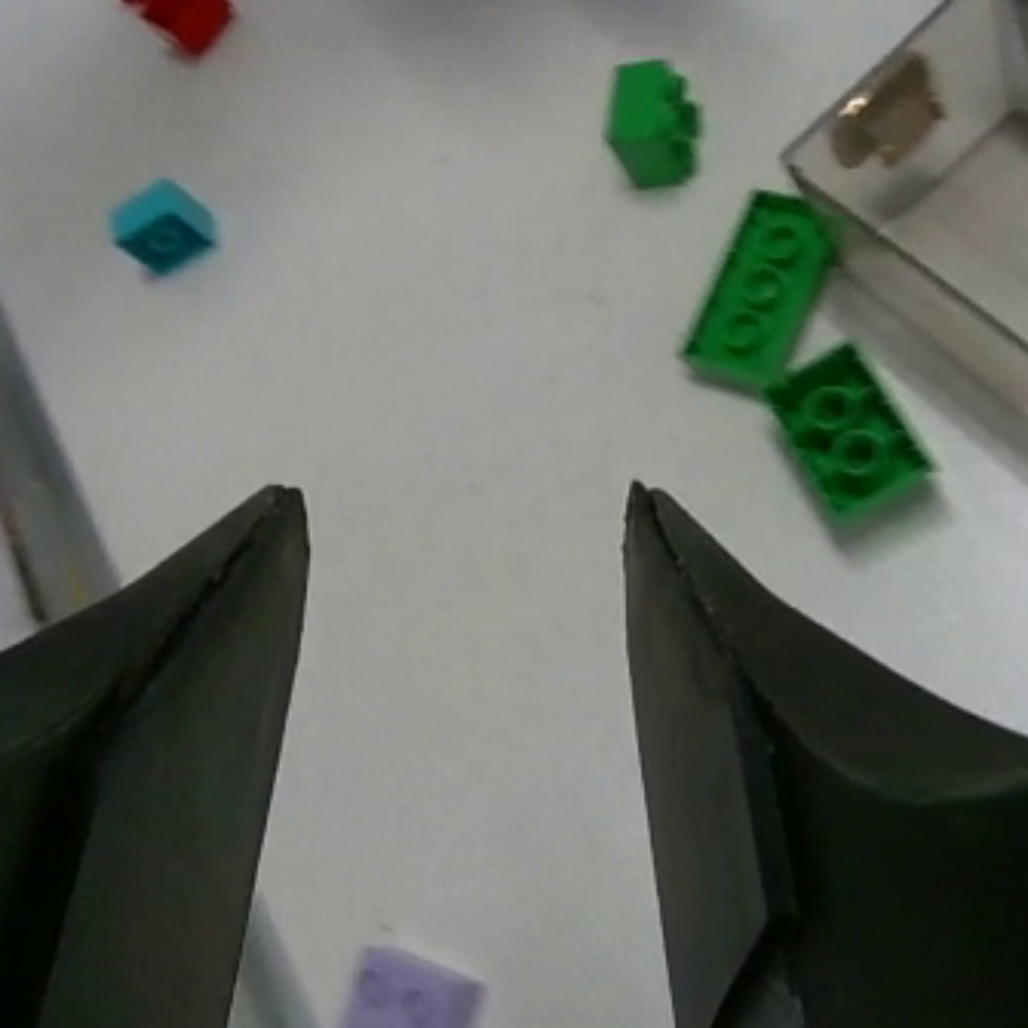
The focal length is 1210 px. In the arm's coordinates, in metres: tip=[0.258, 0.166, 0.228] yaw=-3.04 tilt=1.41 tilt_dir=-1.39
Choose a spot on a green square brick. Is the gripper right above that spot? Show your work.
Green square brick: pixel (655, 118)
Going straight down, the gripper lands at: (833, 797)
Gap right in the picture: about -0.025 m
Gap up in the picture: about 0.215 m
Picture right, in the arm's axes = (cos(yaw), sin(yaw)) = (cos(-3.04), sin(-3.04)) = (-0.995, -0.101)
Picture up, in the arm's axes = (-sin(yaw), cos(yaw)) = (0.101, -0.995)
Move = gap right * picture right + gap up * picture up = -0.025 * (-0.995, -0.101) + 0.215 * (0.101, -0.995) = (0.047, -0.211) m
Target = tip + move = (0.258, 0.166) + (0.047, -0.211) = (0.305, -0.045) m
Distance to move = sqrt(0.047^2 + (-0.211)^2) = 0.216 m
Lined up (within 0.02 m)? 0.216 >= 0.02, so no
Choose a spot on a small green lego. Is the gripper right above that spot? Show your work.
Small green lego: pixel (765, 293)
Going straight down, the gripper lands at: (833, 797)
Gap right in the picture: about 0.000 m
Gap up in the picture: about 0.153 m
Picture right, in the arm's axes = (cos(yaw), sin(yaw)) = (cos(-3.04), sin(-3.04)) = (-0.995, -0.101)
Picture up, in the arm's axes = (-sin(yaw), cos(yaw)) = (0.101, -0.995)
Move = gap right * picture right + gap up * picture up = 0.000 * (-0.995, -0.101) + 0.153 * (0.101, -0.995) = (0.015, -0.152) m
Target = tip + move = (0.258, 0.166) + (0.015, -0.152) = (0.273, 0.014) m
Distance to move = sqrt(0.015^2 + (-0.152)^2) = 0.153 m
Lined up (within 0.02 m)? 0.153 >= 0.02, so no
